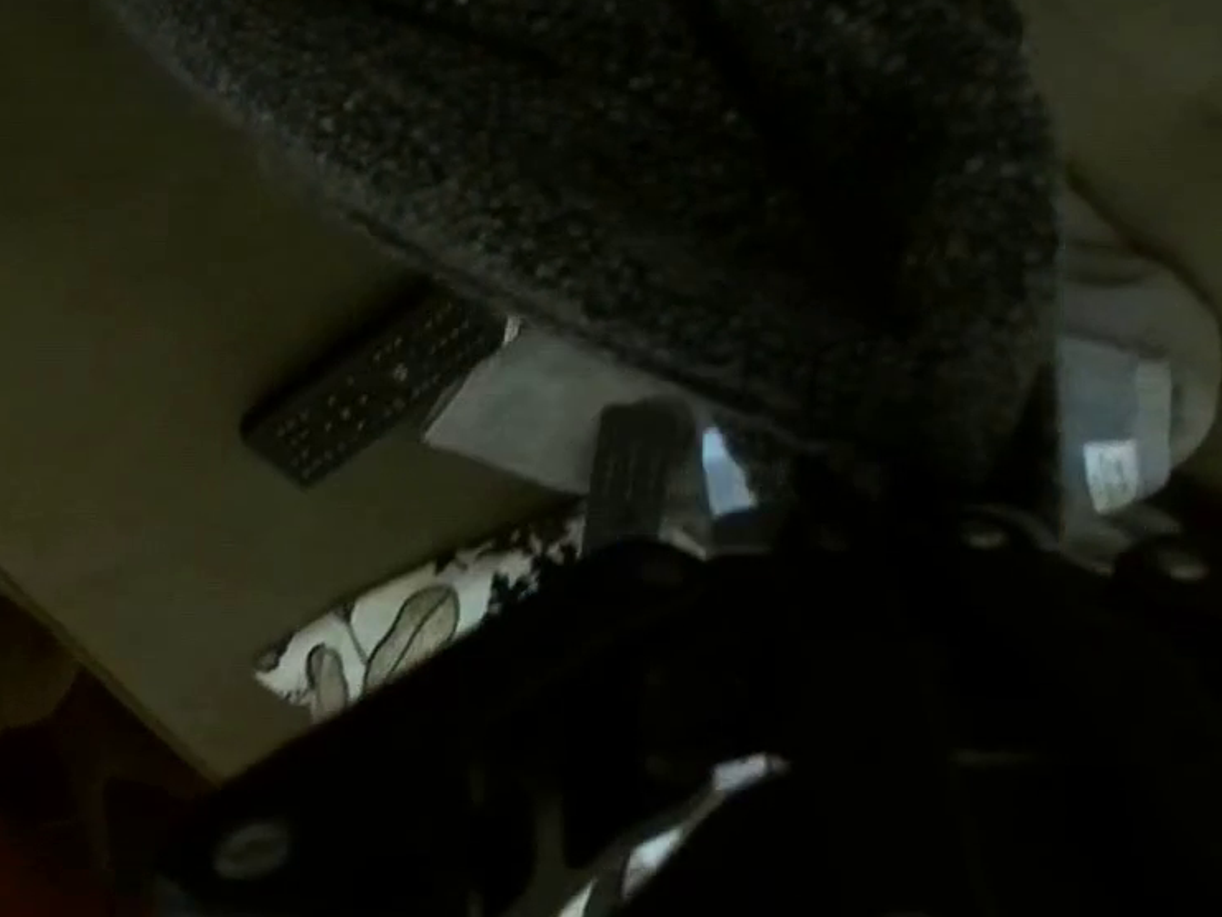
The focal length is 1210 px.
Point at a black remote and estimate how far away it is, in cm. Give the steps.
Location: (368, 388)
Endpoints: (348, 340), (401, 419)
Apparent span = √((401 - 348)² + (419 - 340)²) = 95 px
Actual span ≈ 5.5 cm
Depth = focal length · actual span / apparent span = 1210 · 5.5 / 95 = 70.1 cm
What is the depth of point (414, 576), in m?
0.77
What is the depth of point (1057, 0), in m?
0.58
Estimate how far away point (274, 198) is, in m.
0.61
